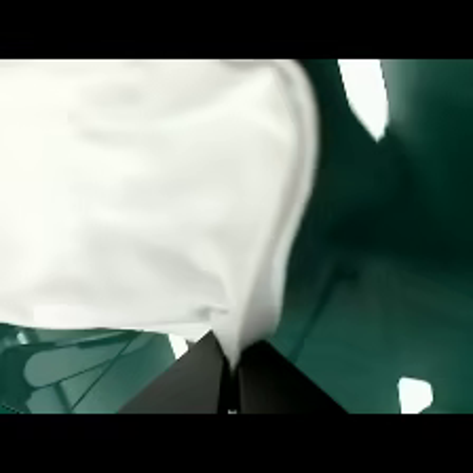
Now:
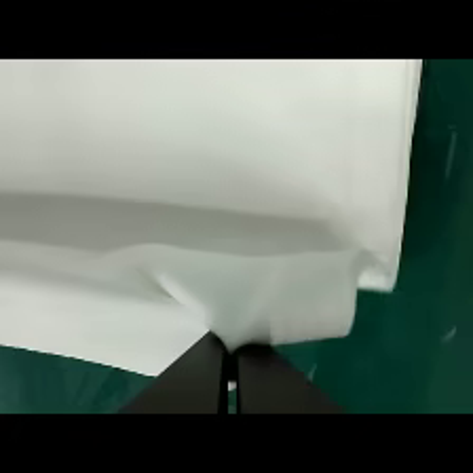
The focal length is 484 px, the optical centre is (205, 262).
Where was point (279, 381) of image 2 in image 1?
on the gripper
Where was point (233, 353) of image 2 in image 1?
on the gripper
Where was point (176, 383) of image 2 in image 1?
on the gripper
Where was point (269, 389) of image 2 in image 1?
on the gripper
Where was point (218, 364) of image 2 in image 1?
on the gripper
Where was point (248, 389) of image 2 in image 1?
on the gripper
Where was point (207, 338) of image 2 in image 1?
on the gripper
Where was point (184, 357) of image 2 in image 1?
on the gripper
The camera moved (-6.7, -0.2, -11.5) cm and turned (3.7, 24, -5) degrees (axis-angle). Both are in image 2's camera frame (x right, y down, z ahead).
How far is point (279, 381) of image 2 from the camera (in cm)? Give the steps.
Same point in image 1: it moves with the camera, so can't triangulate
Depth by eye ≈ 11.8 cm
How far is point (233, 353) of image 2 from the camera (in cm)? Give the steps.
Same point in image 1: it moves with the camera, so can't triangulate
Depth by eye ≈ 14.7 cm
